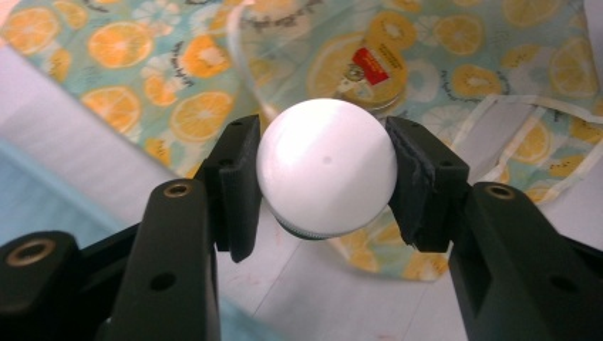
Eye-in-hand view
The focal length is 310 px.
* **the red label @ (376, 67) farther than pixel (253, 76) by:** 9 cm
* **pixel (103, 213) distance from lens:** 22 cm
* **pixel (103, 213) to the red label @ (376, 67) straight line:** 24 cm
* **more remote of pixel (175, 57) and pixel (108, 218):** pixel (175, 57)
* **pixel (531, 132) camera depth:** 27 cm
* **estimated depth of pixel (181, 168):** 23 cm
* **viewer distance to pixel (201, 196):** 7 cm
